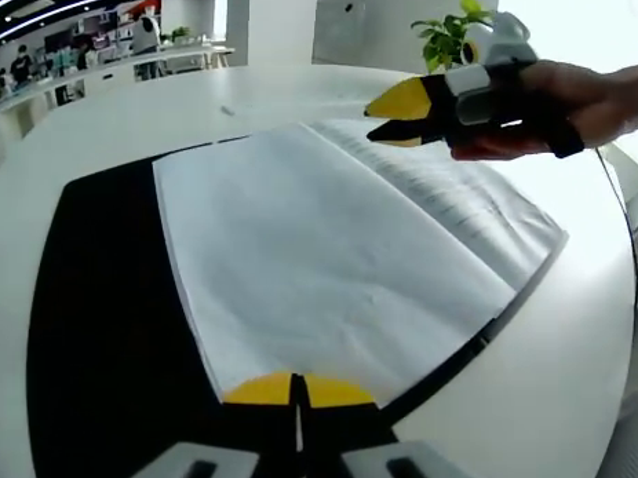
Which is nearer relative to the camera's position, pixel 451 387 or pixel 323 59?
pixel 451 387

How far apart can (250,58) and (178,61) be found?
1.67 meters

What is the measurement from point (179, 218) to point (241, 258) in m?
0.07

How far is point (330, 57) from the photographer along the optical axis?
3.03 metres

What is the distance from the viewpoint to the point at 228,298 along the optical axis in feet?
0.49

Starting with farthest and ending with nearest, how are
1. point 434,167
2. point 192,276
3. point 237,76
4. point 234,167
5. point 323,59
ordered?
point 323,59 > point 237,76 > point 434,167 > point 234,167 > point 192,276

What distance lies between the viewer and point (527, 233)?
0.717 feet

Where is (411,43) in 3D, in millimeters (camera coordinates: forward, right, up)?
(2241, 928, 1878)

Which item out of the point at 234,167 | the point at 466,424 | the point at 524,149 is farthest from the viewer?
the point at 234,167

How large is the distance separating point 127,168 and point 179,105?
0.26 meters

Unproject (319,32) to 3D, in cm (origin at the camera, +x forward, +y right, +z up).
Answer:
(295.7, 5.1, 257.2)

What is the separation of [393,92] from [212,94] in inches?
18.21

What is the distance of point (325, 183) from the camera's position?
0.798 feet

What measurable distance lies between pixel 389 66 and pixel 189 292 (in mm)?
3107

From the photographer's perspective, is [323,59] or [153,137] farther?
[323,59]

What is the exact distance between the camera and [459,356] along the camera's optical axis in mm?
136

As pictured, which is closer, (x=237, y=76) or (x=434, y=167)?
(x=434, y=167)

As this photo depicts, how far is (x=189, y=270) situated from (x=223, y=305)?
0.116 feet

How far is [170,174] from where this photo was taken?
9.71 inches

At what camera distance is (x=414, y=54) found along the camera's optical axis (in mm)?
2284

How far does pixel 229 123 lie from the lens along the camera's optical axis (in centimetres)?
36.7

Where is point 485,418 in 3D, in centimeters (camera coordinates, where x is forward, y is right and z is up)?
(10.9, 8.7, -9.0)

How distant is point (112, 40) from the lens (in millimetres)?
2830
